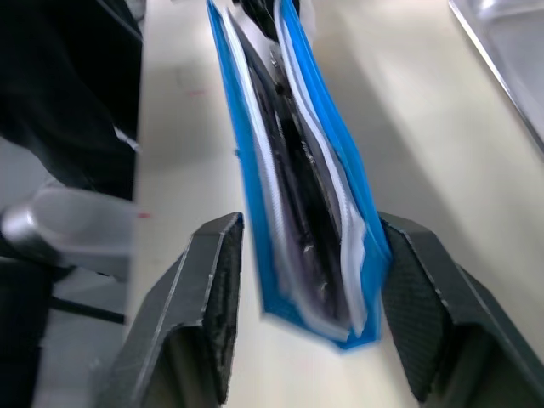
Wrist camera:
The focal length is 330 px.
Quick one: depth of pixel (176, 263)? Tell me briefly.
Approximately 7.0 cm.
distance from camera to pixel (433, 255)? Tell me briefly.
Approximately 6.9 cm.
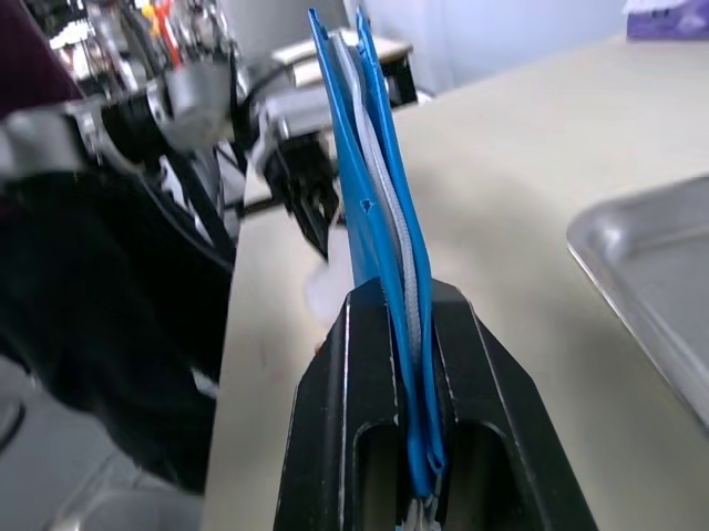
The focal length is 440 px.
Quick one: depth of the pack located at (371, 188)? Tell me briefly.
Approximately 9.3 cm.
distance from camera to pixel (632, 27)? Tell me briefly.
Approximately 64.4 cm.
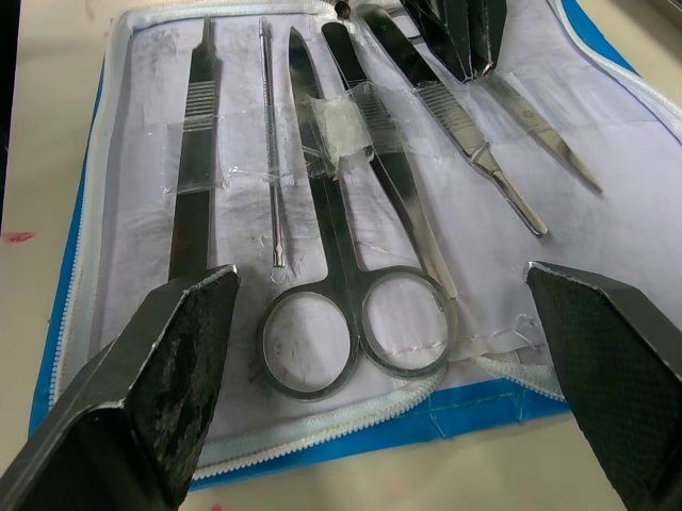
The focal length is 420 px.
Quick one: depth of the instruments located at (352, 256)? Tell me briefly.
Approximately 10.9 cm.
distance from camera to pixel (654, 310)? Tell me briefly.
Approximately 6.9 cm.
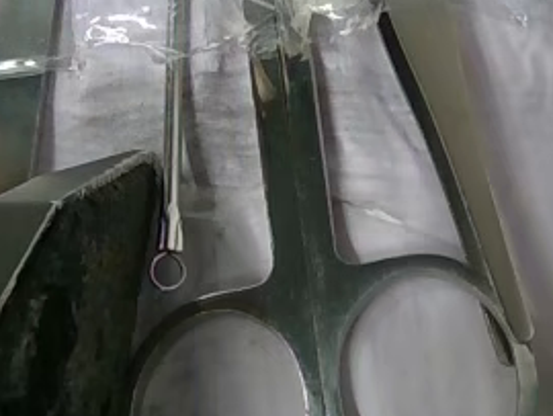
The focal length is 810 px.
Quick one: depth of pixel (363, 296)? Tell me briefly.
Approximately 9.7 cm.
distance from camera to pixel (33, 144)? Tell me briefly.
Approximately 11.0 cm.
